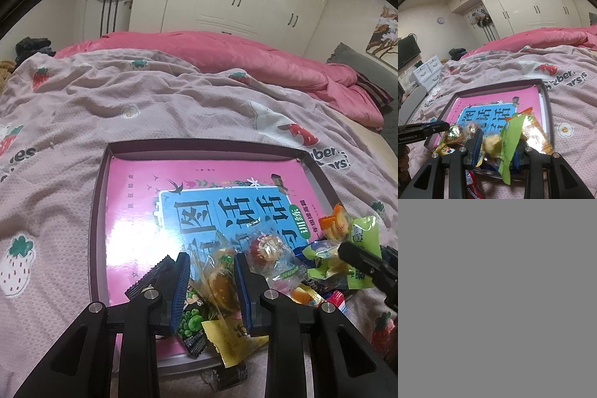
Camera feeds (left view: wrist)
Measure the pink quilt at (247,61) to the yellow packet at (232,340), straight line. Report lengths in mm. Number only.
703
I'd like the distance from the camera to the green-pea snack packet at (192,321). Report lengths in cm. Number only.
11.3
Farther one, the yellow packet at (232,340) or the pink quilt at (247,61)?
pink quilt
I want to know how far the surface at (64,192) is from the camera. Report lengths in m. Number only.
0.173
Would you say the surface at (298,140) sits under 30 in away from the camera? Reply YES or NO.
YES
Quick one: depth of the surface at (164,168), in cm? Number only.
22.6
